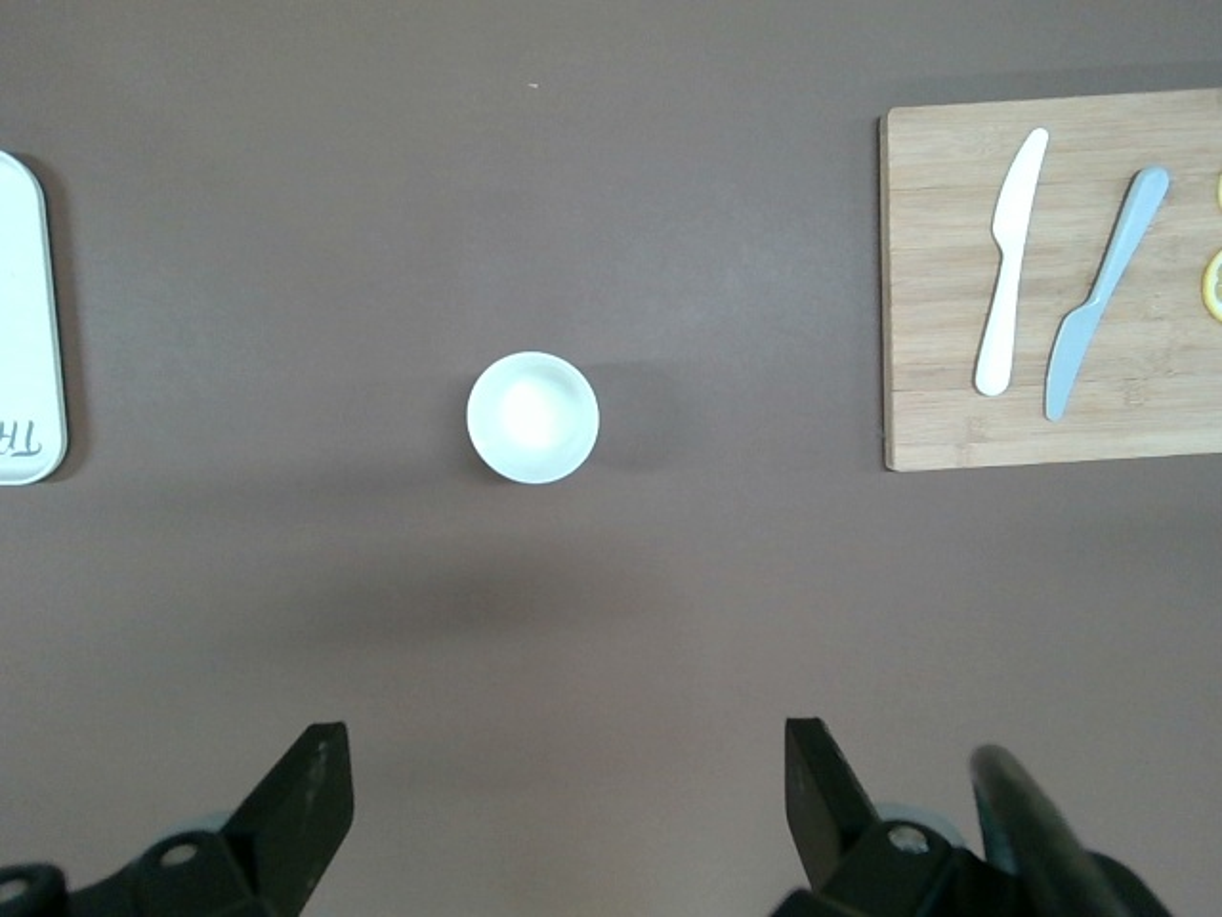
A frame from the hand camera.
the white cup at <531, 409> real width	7.7 centimetres
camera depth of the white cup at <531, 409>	45.0 centimetres
